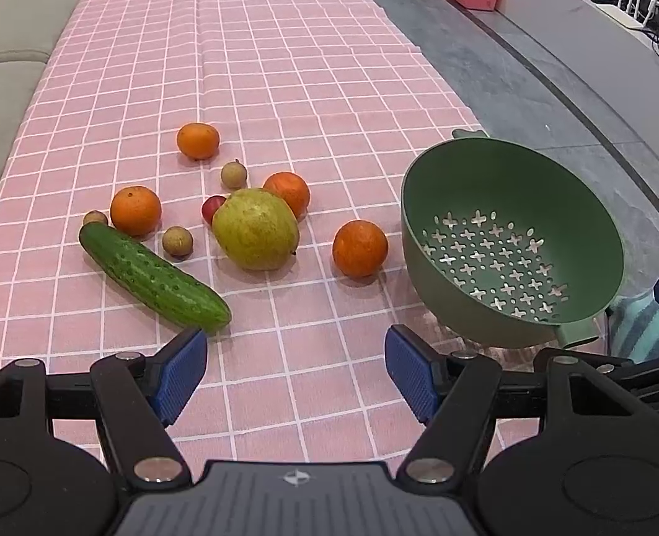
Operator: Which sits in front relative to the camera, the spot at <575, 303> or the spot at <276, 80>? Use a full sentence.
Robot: Looking at the spot at <575, 303> and the spot at <276, 80>, the camera sits closer to the spot at <575, 303>.
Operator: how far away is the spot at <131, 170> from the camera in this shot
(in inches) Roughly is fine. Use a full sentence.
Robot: The distance from the camera to the spot at <131, 170> comes out to 18 in.
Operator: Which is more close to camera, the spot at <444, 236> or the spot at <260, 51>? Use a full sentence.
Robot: Comparing the spot at <444, 236> with the spot at <260, 51>, the nearer to the camera is the spot at <444, 236>.
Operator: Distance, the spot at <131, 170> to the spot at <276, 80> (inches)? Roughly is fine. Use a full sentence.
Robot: As the crow flies, the spot at <131, 170> to the spot at <276, 80> is 9 in.
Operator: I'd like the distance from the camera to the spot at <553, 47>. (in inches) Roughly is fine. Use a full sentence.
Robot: The distance from the camera to the spot at <553, 47> is 65 in.
